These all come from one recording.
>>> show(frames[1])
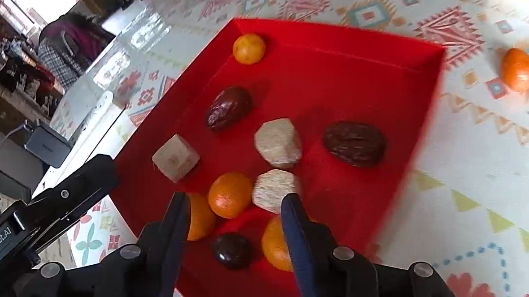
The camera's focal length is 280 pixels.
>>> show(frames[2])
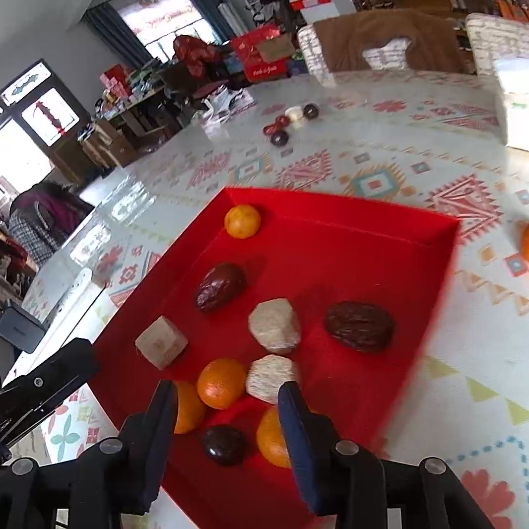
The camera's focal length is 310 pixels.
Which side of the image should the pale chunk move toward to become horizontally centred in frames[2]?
right
